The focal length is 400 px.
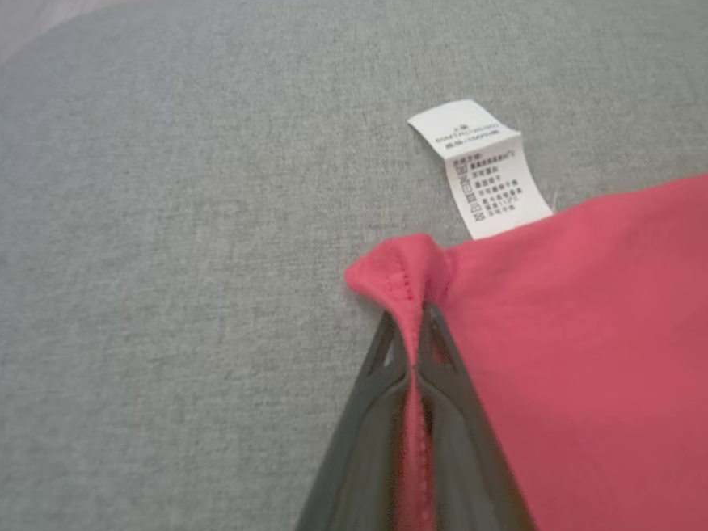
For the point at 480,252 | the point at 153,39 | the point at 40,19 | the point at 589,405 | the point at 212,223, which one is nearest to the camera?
the point at 589,405

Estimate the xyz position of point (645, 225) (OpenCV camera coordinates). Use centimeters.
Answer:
(8.3, -1.2, 10.2)

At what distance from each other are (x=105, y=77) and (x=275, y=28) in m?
0.08

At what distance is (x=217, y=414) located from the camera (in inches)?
4.07

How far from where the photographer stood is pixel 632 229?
0.10m

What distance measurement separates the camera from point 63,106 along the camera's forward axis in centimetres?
18.1

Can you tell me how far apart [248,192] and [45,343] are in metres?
0.07

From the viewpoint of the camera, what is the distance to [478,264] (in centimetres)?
10.7

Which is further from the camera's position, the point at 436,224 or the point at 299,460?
the point at 436,224

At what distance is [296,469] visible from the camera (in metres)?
0.09

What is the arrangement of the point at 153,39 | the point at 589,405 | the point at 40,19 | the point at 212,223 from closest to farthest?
the point at 589,405
the point at 212,223
the point at 153,39
the point at 40,19

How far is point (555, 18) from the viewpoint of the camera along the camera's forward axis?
0.16 meters

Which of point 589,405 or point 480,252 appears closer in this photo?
point 589,405

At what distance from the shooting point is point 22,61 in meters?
0.21

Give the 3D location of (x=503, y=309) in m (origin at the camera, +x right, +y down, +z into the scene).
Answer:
(0.040, 0.012, 0.100)

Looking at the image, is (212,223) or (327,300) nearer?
(327,300)

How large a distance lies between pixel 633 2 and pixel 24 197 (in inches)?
10.06

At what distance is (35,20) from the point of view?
916 millimetres

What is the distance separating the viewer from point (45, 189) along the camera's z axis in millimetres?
156

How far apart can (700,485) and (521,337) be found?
0.164ft

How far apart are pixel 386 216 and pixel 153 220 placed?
0.08 meters

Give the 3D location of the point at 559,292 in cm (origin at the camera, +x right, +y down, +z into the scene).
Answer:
(5.5, 0.7, 9.9)

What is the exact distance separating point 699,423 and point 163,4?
28.0 centimetres
